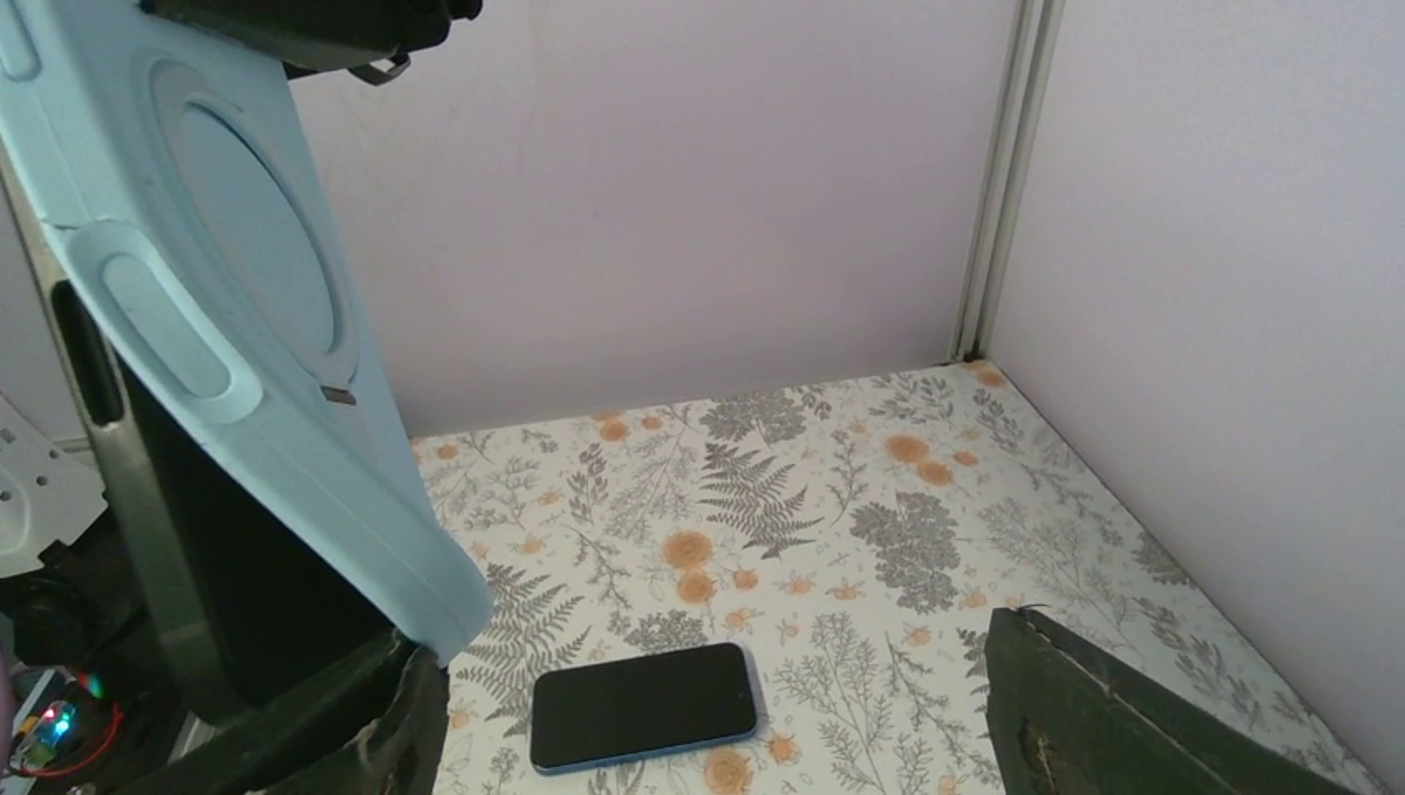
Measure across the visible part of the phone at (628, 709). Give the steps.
Physical size ≈ 14.7 cm
Opposite edges: (531, 727), (751, 687)
Apparent size = √((751 - 531)² + (727 - 687)²) = 224 px
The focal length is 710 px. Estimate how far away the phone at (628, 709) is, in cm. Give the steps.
Distance = focal length · physical size / apparent size = 710 · 14.7 / 224 = 46.6 cm
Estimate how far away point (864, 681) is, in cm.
48.8
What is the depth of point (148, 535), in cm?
8.9
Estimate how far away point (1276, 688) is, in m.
0.471
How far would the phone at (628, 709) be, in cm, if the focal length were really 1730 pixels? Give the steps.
Distance = focal length · physical size / apparent size = 1730 · 14.7 / 224 = 113.5 cm
